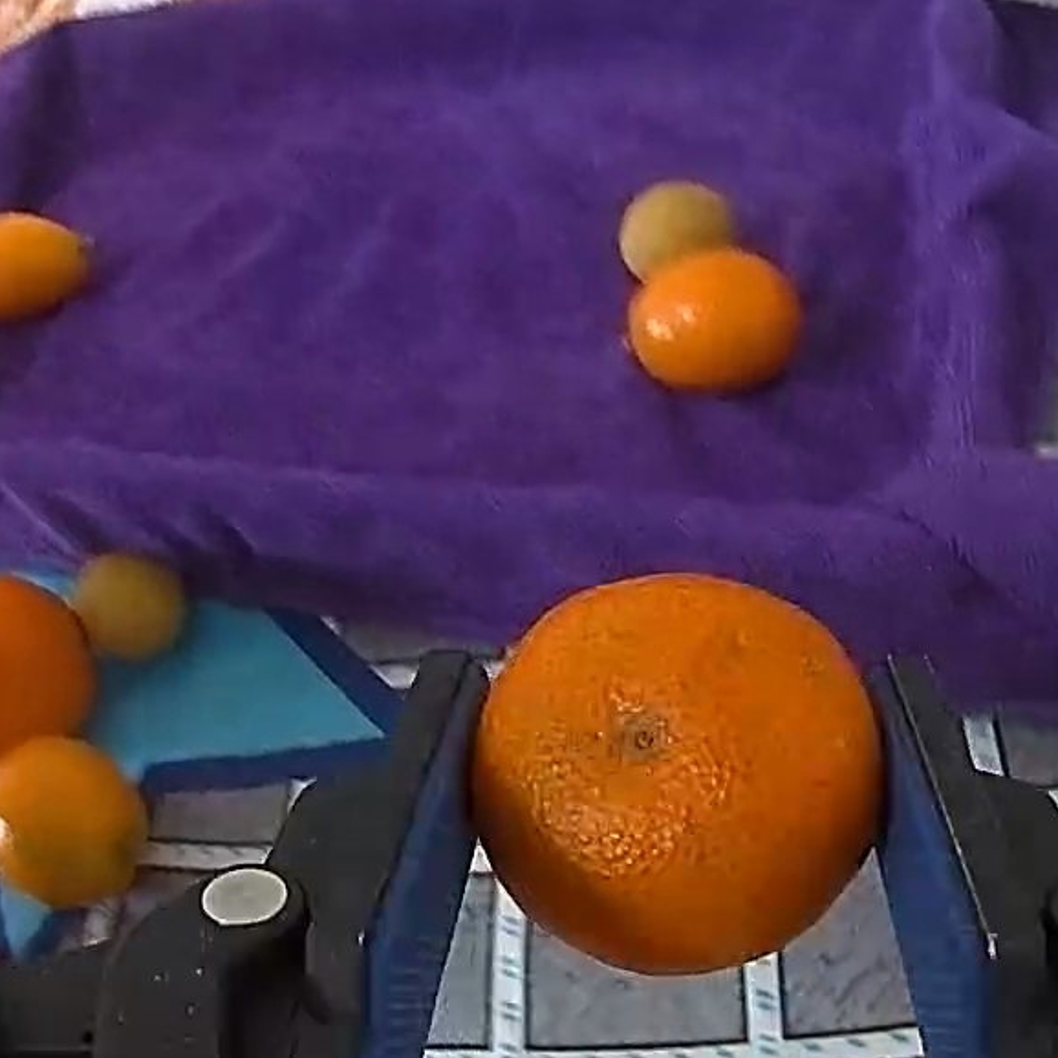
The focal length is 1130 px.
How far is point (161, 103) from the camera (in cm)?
36.4
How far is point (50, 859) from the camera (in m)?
0.172
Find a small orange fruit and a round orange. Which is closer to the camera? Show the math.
Small orange fruit: at (720, 319), depth ~ 23.5 cm
Round orange: at (678, 782), depth ~ 9.4 cm
Compare the depths: 9.4 < 23.5
Closer: round orange
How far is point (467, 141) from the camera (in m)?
0.330
